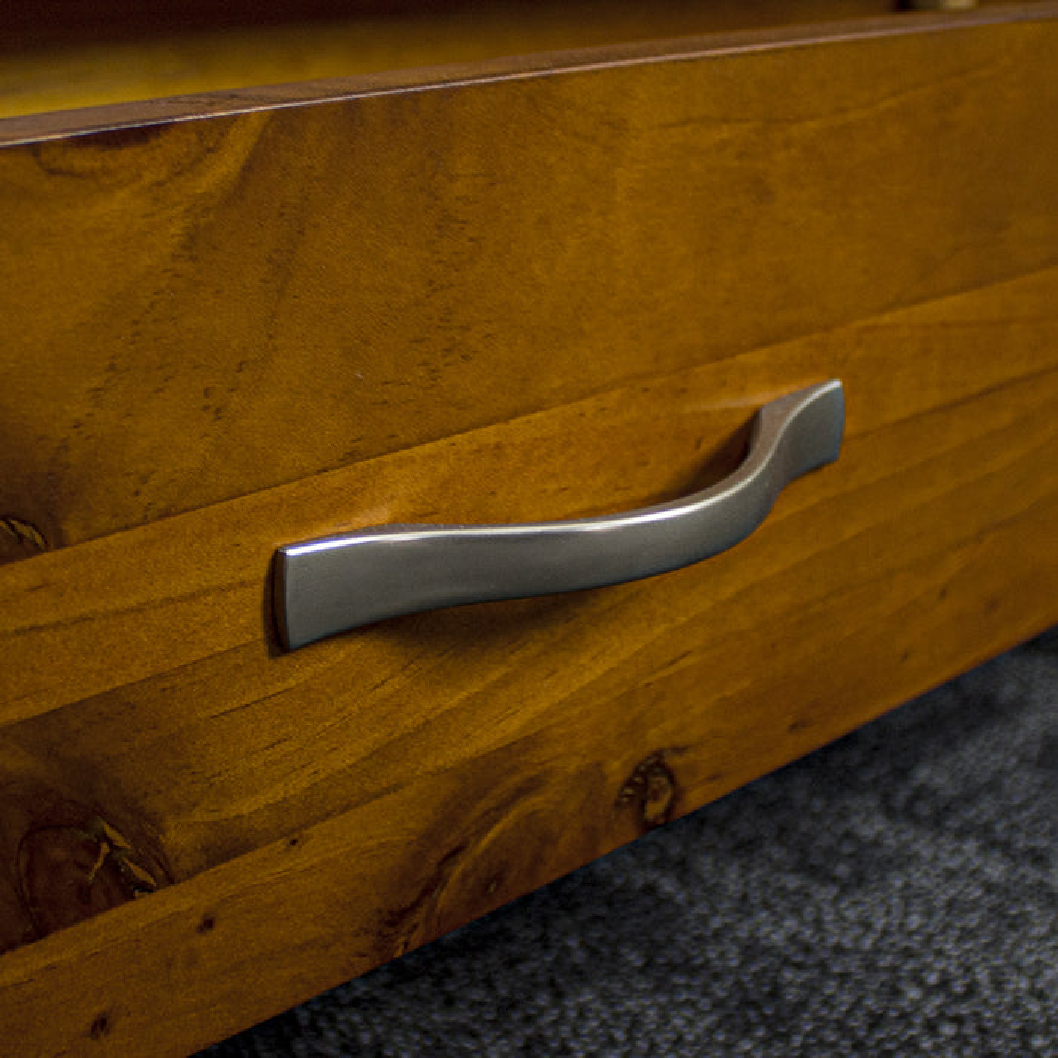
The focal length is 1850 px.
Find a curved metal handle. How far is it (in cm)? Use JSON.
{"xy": [550, 549], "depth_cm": 36.0}
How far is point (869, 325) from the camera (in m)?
0.414
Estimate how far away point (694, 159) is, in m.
0.371
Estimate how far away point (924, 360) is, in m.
0.428
